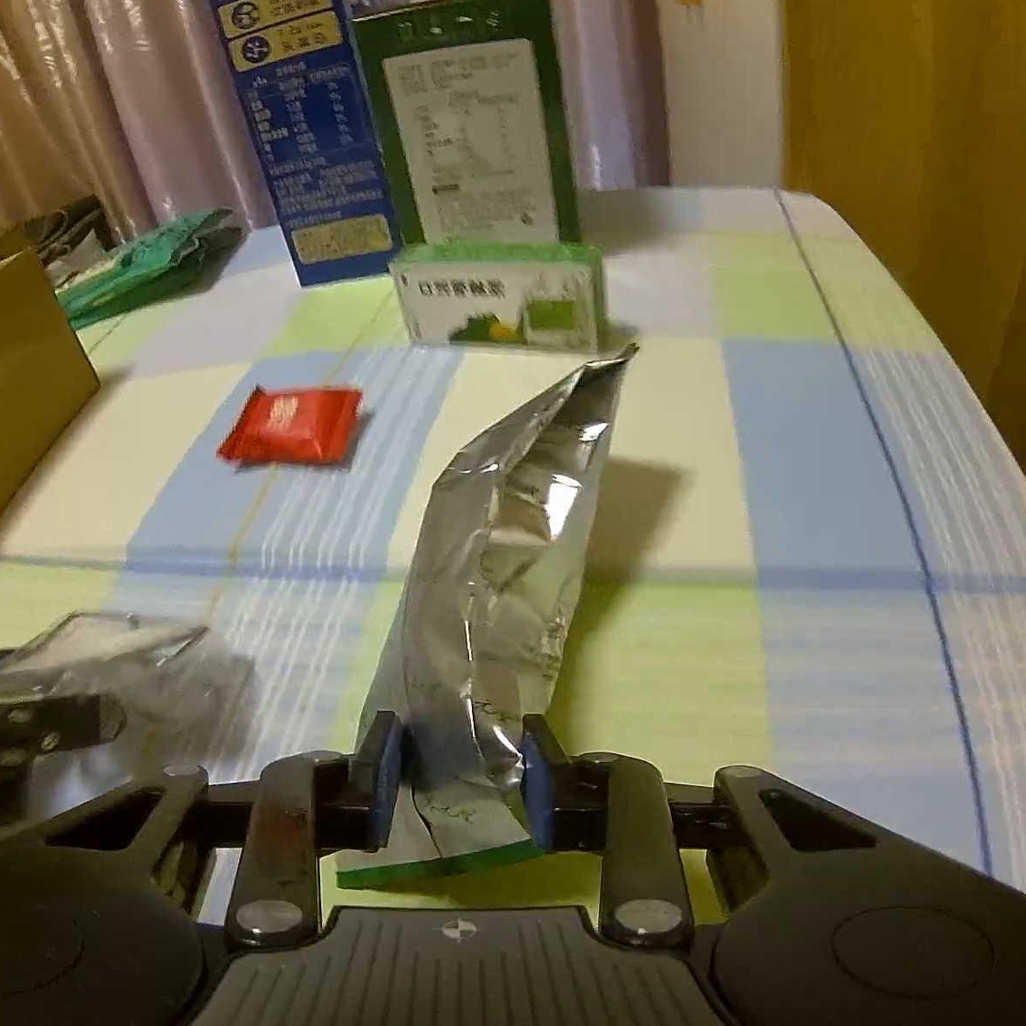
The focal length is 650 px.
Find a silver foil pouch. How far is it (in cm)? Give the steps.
Location: (476, 642)
Edge pixels: (400, 600), (566, 632)
Span in the image = √((566 − 400)² + (632 − 600)²) = 169 px
Physical span ≈ 3.8 cm
Distance from the camera = focal length × physical span / span in the image = 650 × 3.8 / 169 = 14.6 cm
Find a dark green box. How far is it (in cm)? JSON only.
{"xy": [461, 79], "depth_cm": 30.0}
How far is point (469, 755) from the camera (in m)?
0.124
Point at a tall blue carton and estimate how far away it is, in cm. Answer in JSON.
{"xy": [322, 99], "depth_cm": 32.3}
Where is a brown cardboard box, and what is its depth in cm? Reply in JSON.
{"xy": [5, 352], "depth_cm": 31.8}
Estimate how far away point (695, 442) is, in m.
0.263
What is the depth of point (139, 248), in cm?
47.3
